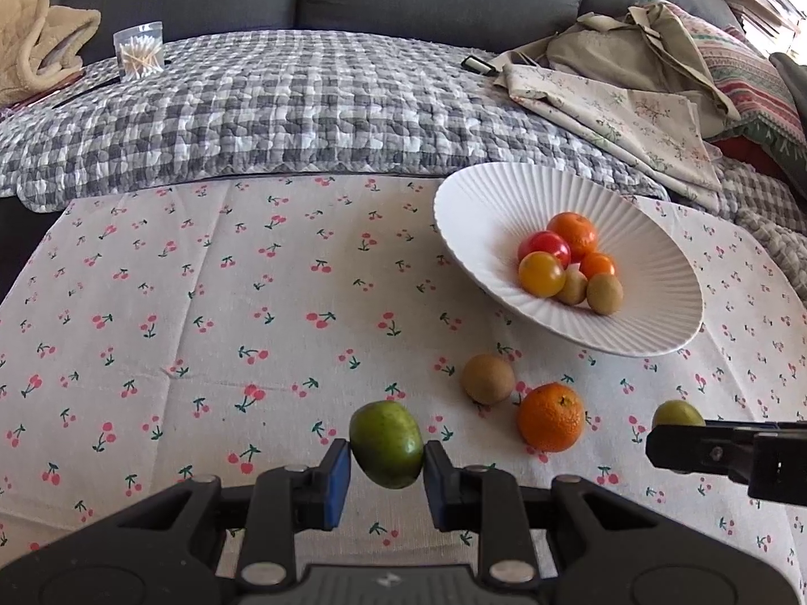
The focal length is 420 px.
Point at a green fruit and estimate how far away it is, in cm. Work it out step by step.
Pixel: (385, 438)
Edge pixels: (376, 402), (397, 488)
Size in pixels = sqrt((397 - 376)^2 + (488 - 402)^2) = 89 px
Physical size: about 3.2 cm
Depth = focal length * physical size / size in pixels = 420 * 3.2 / 89 = 15.1 cm
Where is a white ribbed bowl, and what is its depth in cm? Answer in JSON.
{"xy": [489, 205], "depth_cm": 31.5}
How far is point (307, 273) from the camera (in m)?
0.284
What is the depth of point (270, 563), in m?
0.063
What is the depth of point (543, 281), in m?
0.254
